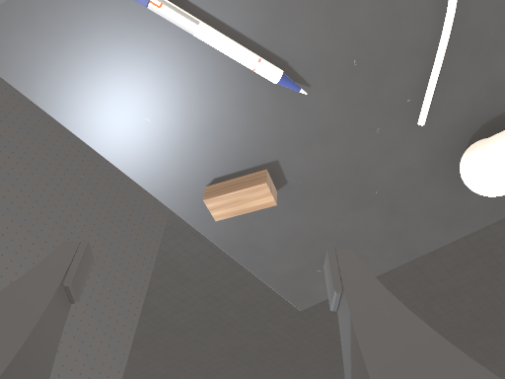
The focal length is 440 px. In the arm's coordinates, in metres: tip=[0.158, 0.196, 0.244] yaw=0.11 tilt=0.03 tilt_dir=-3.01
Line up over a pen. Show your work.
Pen: at (220, 41)
Spot straight below the gripper: (248, 6)
Offset right in the image: about -0.018 m
Offset up in the image: about -0.021 m
Image right, in the arm's axes = (cos(yaw), sin(yaw)) = (cos(0.11), sin(0.11)) = (0.994, 0.110)
Image up, in the arm's axes = (-sin(yaw), cos(yaw)) = (-0.110, 0.994)
Move = offset right * image right + offset up * image up = -0.018 * (0.994, 0.110) + (-0.021) * (-0.110, 0.994) = (-0.016, -0.023) m
New position = tip + move = (0.158, 0.196) + (-0.016, -0.023) = (0.142, 0.173) m
Distance to move = sqrt((-0.016)^2 + (-0.023)^2) = 0.028 m
Lined up already (within 0.02 m)? 0.028 >= 0.02, so no
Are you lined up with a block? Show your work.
Block: at (241, 195)
Spot straight below the gripper: (248, 6)
Offset right in the image: about -0.001 m
Offset up in the image: about -0.149 m
Image right, in the arm's axes = (cos(yaw), sin(yaw)) = (cos(0.11), sin(0.11)) = (0.994, 0.110)
Image up, in the arm's axes = (-sin(yaw), cos(yaw)) = (-0.110, 0.994)
Move = offset right * image right + offset up * image up = -0.001 * (0.994, 0.110) + (-0.149) * (-0.110, 0.994) = (0.015, -0.148) m
New position = tip + move = (0.158, 0.196) + (0.015, -0.148) = (0.173, 0.048) m
Distance to move = sqrt(0.015^2 + (-0.148)^2) = 0.149 m
Lined up (within 0.02 m)? 0.149 >= 0.02, so no
